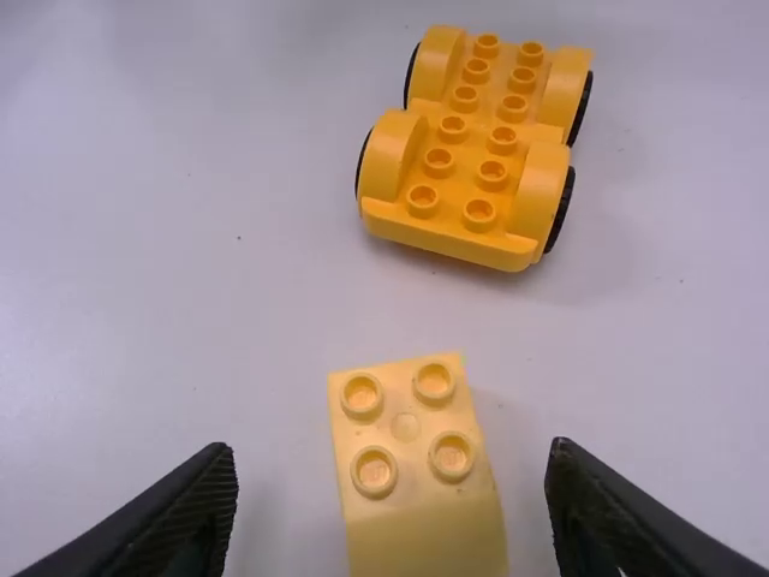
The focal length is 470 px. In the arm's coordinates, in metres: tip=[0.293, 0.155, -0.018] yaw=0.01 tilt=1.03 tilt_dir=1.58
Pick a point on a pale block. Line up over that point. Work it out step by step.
Pale block: pixel (407, 426)
Where the gripper would land: (389, 466)
Gap right in the image ≈ 0.004 m
Gap up in the image ≈ 0.008 m
Image right, in the arm's axes = (cos(yaw), sin(yaw)) = (cos(0.01), sin(0.01)) = (1.000, 0.010)
Image up, in the arm's axes = (-sin(yaw), cos(yaw)) = (-0.010, 1.000)
Move = gap right * image right + gap up * image up = 0.004 * (1.000, 0.010) + 0.008 * (-0.010, 1.000) = (0.004, 0.008) m
Target = tip + move = (0.293, 0.155) + (0.004, 0.008) = (0.297, 0.163) m
Length of the move = sqrt(0.004^2 + 0.008^2) = 0.009 m
Lined up to begin with (within 0.02 m)? 0.009 < 0.02, so yes
